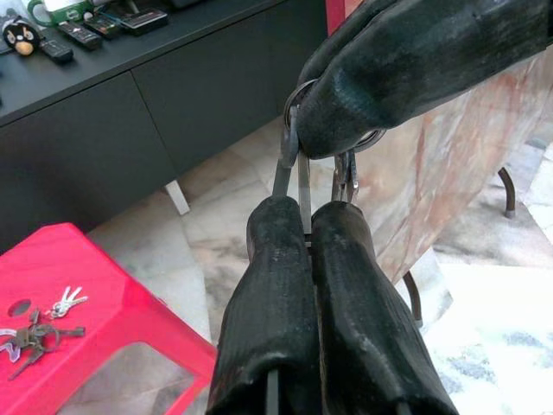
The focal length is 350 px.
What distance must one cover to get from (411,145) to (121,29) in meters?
0.733

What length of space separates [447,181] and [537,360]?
19.53 inches

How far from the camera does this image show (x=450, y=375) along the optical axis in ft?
2.582

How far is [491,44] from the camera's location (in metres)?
0.068

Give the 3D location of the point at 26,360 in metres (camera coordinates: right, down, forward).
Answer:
(-0.314, 0.188, 0.435)

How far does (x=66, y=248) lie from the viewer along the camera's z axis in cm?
57.5

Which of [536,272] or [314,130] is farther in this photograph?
[536,272]

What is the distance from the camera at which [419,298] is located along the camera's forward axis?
820 millimetres

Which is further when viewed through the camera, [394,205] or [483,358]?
[483,358]

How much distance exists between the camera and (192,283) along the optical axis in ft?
3.439

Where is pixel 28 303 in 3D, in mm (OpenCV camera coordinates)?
(-362, 137, 505)

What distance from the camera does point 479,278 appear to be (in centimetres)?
92.1

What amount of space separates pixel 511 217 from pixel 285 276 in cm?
117.9

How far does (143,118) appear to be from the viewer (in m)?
0.851

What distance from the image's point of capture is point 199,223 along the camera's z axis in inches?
47.44

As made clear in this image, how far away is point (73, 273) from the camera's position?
1.758 ft

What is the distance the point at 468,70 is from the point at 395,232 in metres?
0.515

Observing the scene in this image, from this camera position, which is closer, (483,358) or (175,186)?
(483,358)

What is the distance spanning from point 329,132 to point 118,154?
2.849ft

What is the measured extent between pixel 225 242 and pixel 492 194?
852 millimetres

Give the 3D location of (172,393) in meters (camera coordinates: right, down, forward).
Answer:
(-0.260, 0.448, 0.848)

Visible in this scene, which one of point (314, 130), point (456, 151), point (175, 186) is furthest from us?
point (175, 186)

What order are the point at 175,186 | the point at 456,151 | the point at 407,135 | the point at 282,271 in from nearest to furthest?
the point at 282,271 < the point at 407,135 < the point at 456,151 < the point at 175,186
